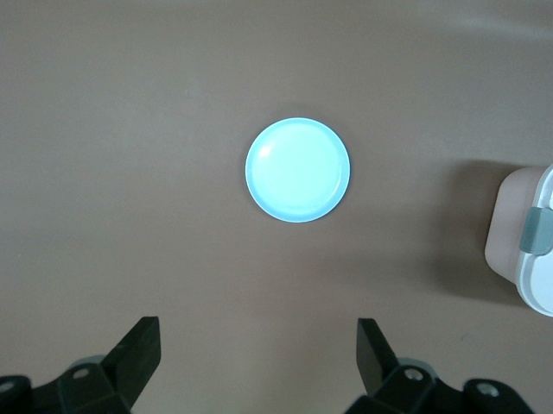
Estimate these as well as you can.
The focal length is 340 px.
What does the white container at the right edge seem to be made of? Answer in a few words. Plastic
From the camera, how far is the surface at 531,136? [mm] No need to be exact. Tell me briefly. That's 593 mm.
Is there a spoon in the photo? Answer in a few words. No
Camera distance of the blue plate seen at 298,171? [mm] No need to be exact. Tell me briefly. The depth is 608 mm.
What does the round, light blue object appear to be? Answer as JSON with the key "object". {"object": "plate or shallow dish"}
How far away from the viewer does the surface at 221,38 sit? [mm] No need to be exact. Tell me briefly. 593 mm, roughly.
